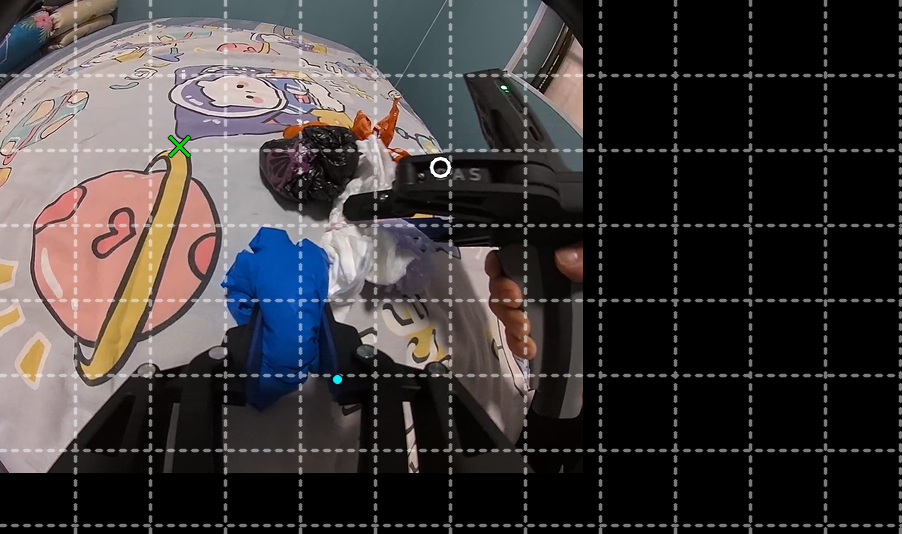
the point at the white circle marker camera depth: 9.3 centimeters
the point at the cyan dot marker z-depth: 6.6 centimeters
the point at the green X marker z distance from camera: 19.4 centimeters
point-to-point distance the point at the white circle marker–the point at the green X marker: 20.7 centimeters
